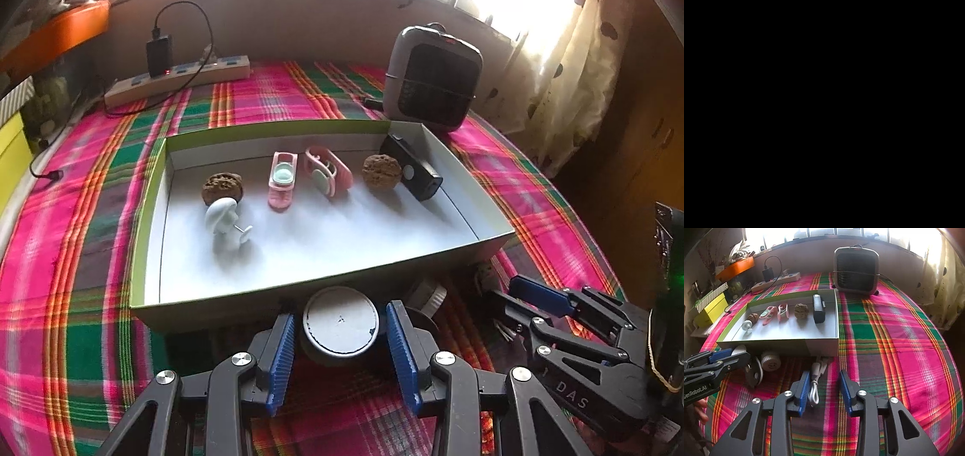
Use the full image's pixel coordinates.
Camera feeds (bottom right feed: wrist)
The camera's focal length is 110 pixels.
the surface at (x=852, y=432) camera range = 3 inches
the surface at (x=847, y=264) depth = 8 inches
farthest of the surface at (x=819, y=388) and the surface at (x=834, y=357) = the surface at (x=834, y=357)
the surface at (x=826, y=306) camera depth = 9 inches
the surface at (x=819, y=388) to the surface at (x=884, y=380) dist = 3 inches
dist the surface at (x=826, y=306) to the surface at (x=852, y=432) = 9 inches
